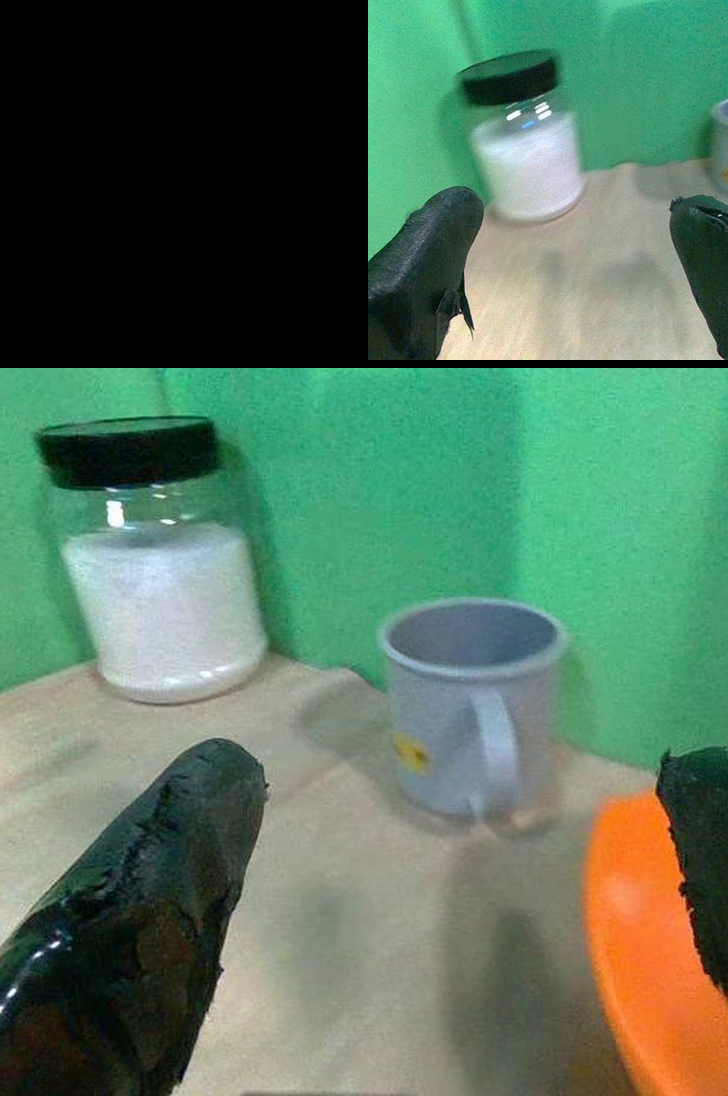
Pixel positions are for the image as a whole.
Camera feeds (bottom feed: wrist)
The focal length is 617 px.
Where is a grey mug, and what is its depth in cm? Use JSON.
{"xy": [477, 705], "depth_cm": 24.5}
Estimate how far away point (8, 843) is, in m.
0.29
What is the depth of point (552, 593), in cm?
30.1
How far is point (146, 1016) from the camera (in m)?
0.06
